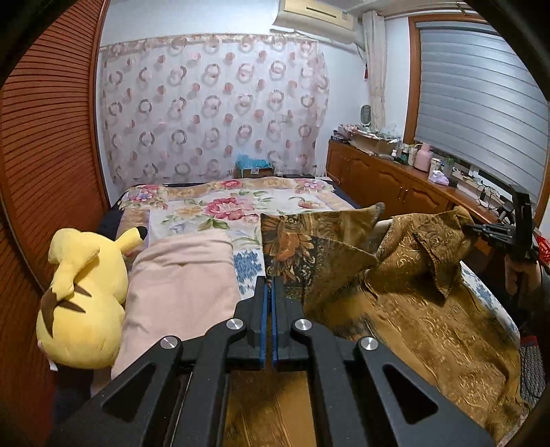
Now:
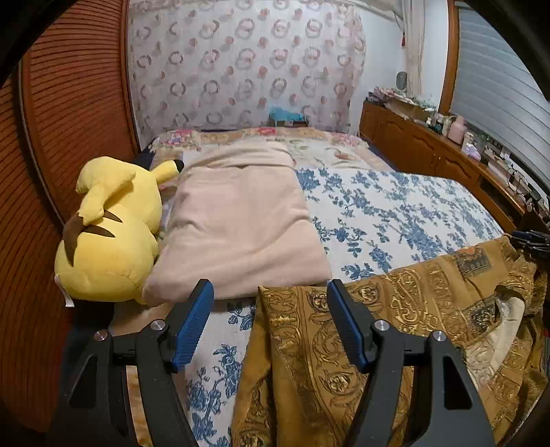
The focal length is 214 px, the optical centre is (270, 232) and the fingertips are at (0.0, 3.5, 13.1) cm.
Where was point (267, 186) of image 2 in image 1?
[203, 287]
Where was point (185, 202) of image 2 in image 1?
[134, 304]
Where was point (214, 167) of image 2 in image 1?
[159, 264]
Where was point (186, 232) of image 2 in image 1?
[137, 334]
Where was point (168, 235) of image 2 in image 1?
[124, 333]
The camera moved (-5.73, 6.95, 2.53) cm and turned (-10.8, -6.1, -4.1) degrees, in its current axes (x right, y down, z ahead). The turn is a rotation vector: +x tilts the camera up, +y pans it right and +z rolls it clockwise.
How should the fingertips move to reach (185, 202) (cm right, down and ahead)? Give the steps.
Same point in image 1: (134, 304)
Lens distortion: too large to triangulate
Depth by eye ≈ 23.1 cm
Right of the camera ≈ -9.7 cm
Down from the camera ≈ -3.5 cm
From the fingertips = (right, down, depth) - fingertips = (-9.7, -3.5, 23.1) - (0.0, 3.5, 13.1) = (-9.7, -7.0, 10.0) cm
Between the fingers? no
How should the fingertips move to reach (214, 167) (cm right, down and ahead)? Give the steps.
Same point in image 1: (159, 264)
Lens distortion: too large to triangulate
Depth by eye ≈ 27.7 cm
Right of the camera ≈ -7.6 cm
Down from the camera ≈ -8.9 cm
From the fingertips = (right, down, depth) - fingertips = (-7.6, -8.9, 27.7) - (0.0, 3.5, 13.1) = (-7.6, -12.4, 14.6) cm
Between the fingers? no
